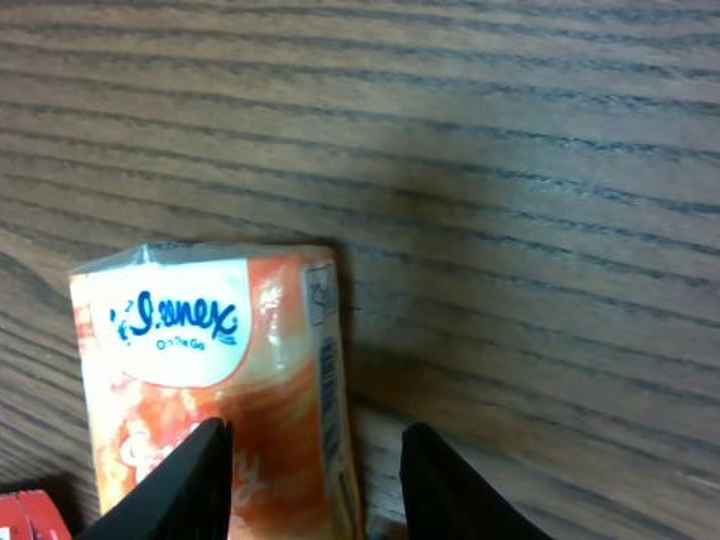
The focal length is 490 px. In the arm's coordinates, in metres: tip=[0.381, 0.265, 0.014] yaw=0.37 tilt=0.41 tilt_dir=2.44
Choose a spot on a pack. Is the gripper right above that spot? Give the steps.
Pack: at (206, 360)
Going straight down, the gripper lands at: (320, 445)
Gap right in the picture ≈ -0.021 m
Gap up in the picture ≈ 0.017 m
Picture right, in the arm's axes = (cos(yaw), sin(yaw)) = (cos(0.37), sin(0.37)) = (0.932, 0.362)
Picture up, in the arm's axes = (-sin(yaw), cos(yaw)) = (-0.362, 0.932)
Move = gap right · picture right + gap up · picture up = -0.021 · (0.932, 0.362) + 0.017 · (-0.362, 0.932) = (-0.026, 0.008) m
New position = tip + move = (0.381, 0.265) + (-0.026, 0.008) = (0.355, 0.273) m
Distance to move = √((-0.026)² + 0.008²) = 0.027 m
Lined up (within 0.02 m)? 0.027 ≥ 0.02, so no
